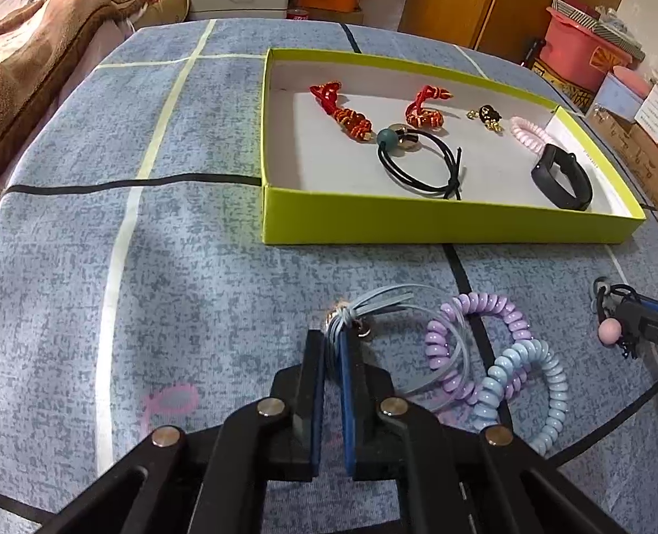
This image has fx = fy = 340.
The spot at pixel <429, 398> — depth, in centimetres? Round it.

Roughly 12 centimetres from the viewpoint.

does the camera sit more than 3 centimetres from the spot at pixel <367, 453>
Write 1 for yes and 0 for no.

1

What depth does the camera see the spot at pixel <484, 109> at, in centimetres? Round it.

About 23 centimetres.

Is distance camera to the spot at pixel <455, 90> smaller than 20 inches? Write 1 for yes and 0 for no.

1

